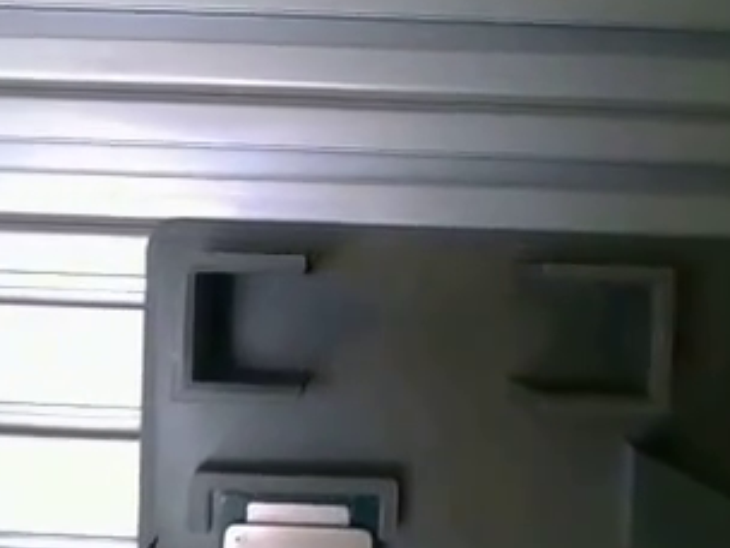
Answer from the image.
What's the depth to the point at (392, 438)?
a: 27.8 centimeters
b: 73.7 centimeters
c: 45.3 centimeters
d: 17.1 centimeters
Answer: a
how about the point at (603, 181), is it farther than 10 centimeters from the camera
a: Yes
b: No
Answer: a
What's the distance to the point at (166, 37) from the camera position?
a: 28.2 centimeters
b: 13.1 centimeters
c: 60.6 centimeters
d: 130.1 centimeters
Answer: a
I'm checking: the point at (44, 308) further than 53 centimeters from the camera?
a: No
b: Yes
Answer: a
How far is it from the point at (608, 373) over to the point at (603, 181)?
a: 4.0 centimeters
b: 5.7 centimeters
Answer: b
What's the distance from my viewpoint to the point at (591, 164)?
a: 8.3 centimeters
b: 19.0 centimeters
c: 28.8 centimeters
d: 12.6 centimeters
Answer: c
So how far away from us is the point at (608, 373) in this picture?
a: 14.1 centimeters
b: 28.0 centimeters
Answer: b
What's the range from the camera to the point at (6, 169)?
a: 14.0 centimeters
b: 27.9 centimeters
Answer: b
